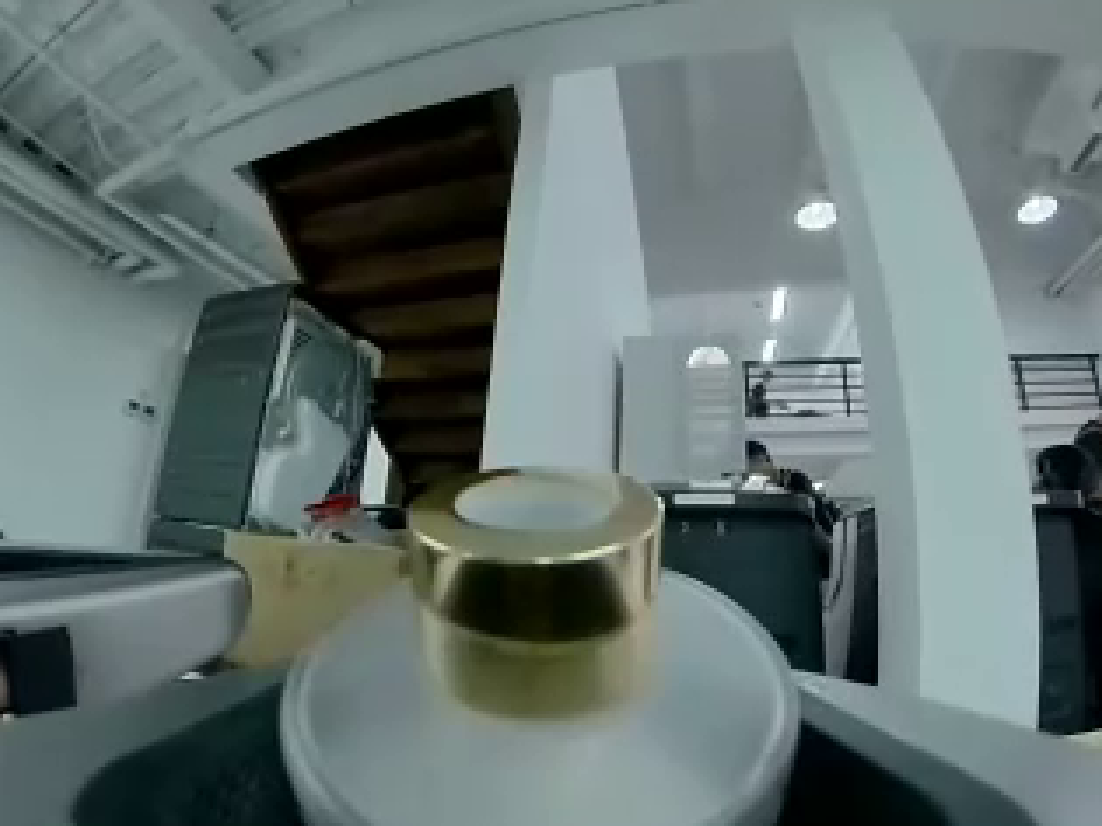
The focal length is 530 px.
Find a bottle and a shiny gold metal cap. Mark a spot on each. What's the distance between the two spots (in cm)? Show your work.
Bottle: at (540, 750), depth ≈ 5.5 cm
Shiny gold metal cap: at (533, 572), depth ≈ 5.4 cm
Gap across the image ≈ 2.2 cm
Depth gap = 5.5 − 5.4 = 0.1 cm
Total distance = √(gap across the image² + depth gap²) = √(2.2² + 0.1²) = 2.2 cm
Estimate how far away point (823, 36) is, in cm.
104.6
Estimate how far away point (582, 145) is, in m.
1.88
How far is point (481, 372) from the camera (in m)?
2.62
